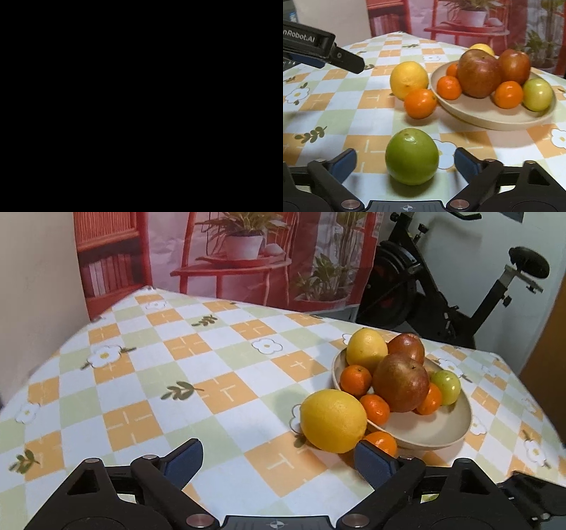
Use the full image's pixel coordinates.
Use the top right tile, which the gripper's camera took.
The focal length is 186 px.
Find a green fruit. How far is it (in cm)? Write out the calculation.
Location: (411, 156)
Opposite edges: (385, 150), (438, 163)
Apparent size = √((438 - 385)² + (163 - 150)²) = 55 px
Actual size ≈ 4.3 cm
Depth = focal length · actual size / apparent size = 186 · 4.3 / 55 = 14.5 cm
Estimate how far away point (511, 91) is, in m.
0.211
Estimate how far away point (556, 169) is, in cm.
13.8
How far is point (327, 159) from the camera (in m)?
0.189
